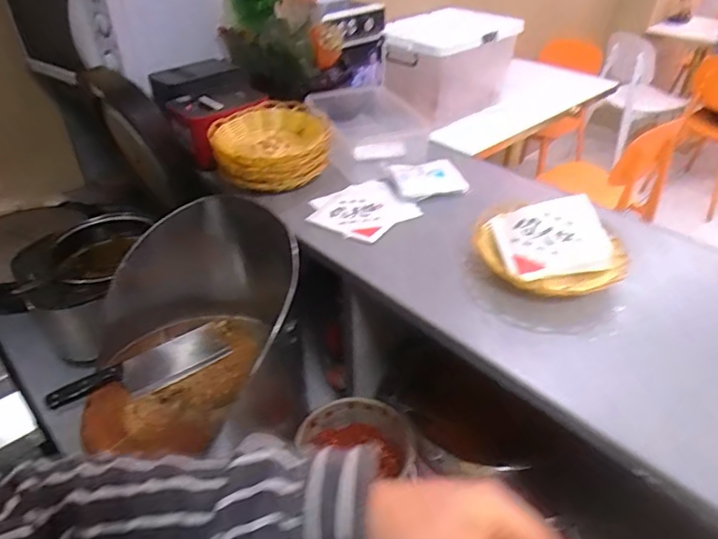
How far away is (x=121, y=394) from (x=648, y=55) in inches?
91.62

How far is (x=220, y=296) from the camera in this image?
3.289 feet

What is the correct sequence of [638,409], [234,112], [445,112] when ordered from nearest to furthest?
[638,409], [234,112], [445,112]

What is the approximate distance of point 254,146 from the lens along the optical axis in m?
0.837

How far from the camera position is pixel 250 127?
0.853 meters

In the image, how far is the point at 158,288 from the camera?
3.166 feet

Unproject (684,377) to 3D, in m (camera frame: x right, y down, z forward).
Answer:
(0.451, 0.149, 0.733)

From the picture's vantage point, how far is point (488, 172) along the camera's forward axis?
2.816 ft

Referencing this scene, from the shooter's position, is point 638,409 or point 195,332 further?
point 195,332

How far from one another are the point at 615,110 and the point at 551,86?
723 millimetres

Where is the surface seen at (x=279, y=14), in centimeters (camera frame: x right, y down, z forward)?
(-14.0, -44.8, 92.9)

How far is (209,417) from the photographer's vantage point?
2.656ft

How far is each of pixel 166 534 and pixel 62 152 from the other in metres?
1.489

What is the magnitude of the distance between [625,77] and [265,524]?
2.459m

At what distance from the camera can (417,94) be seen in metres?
1.713

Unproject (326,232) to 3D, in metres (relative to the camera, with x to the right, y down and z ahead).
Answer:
(-0.047, -0.053, 0.764)

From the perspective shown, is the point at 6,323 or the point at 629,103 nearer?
the point at 6,323

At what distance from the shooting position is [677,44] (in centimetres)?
239.4

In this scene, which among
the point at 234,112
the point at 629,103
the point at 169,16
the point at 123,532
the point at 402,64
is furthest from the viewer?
the point at 629,103

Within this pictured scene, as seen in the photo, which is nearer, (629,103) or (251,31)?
(251,31)

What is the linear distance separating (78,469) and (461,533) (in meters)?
0.257

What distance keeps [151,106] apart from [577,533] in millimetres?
855

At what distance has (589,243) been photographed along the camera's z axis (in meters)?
0.649
